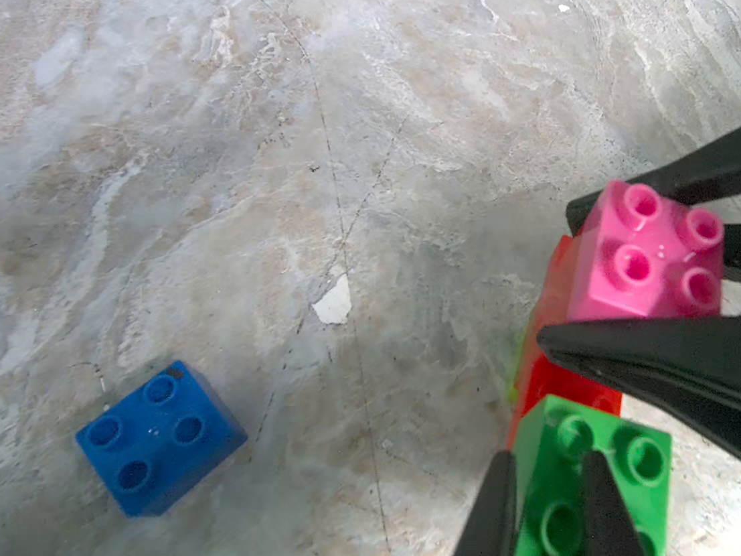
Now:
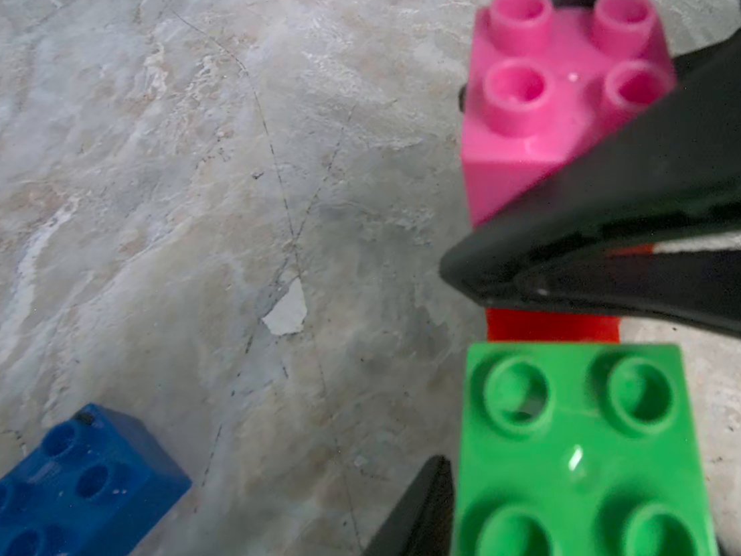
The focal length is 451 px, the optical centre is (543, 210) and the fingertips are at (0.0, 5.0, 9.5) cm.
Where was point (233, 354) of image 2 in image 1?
[285, 332]
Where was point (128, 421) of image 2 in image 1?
[201, 378]
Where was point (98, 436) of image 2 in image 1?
[188, 392]
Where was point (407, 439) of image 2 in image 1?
[426, 432]
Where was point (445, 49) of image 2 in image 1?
[490, 81]
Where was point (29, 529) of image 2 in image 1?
[138, 460]
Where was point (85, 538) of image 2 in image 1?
[178, 474]
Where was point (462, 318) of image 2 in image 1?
[480, 339]
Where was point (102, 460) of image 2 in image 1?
[195, 414]
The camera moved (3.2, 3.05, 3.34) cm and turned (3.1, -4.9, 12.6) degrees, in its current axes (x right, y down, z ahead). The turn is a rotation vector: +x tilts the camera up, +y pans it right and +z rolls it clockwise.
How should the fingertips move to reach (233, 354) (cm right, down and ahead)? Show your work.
Same point in image 1: (285, 332)
Lens distortion: small
Without the rotation = (285, 332) rotated by (-3.1, 4.9, -12.6) degrees = (363, 401)
Shift in x = 363 - 233 = 130 px
Pixels from centre = 363 - 543 = -180 px
Depth = (focal length · move right - pixels from centre · move ahead) / shift = (451 · 3.2 - (-180) · 3.34) / 130 = (1443.2 - (-601.2)) / 130 = 2044.4 / 130 = 15.7 cm
Right of the camera ≈ -10.8 cm
Down from the camera ≈ 4.7 cm
From the fingertips = (right, down, depth) - fingertips = (-10.8, 4.7, 15.7) - (0.0, 5.0, 9.5) = (-10.8, -0.3, 6.2) cm
Would the fingertips close on that exact spot? no
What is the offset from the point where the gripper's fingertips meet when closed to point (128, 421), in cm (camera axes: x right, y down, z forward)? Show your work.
Same point in image 1: (201, 378)
Lens distortion: small
Without the rotation = (201, 378) rotated by (-3.1, 4.9, -12.6) degrees = (295, 461)
Shift in x = 295 - 128 = 167 px
Pixels from centre = 295 - 543 = -248 px
Depth = (focal length · move right - pixels from centre · move ahead) / shift = (451 · 3.2 - (-248) · 3.34) / 167 = (1443.2 - (-828.32)) / 167 = 2271.52 / 167 = 13.6 cm
Right of the camera ≈ -12.6 cm
Down from the camera ≈ 6.0 cm
From the fingertips = (right, down, depth) - fingertips = (-12.6, 6.0, 13.6) - (0.0, 5.0, 9.5) = (-12.6, 1.0, 4.1) cm
Would the fingertips close on that exact spot? no
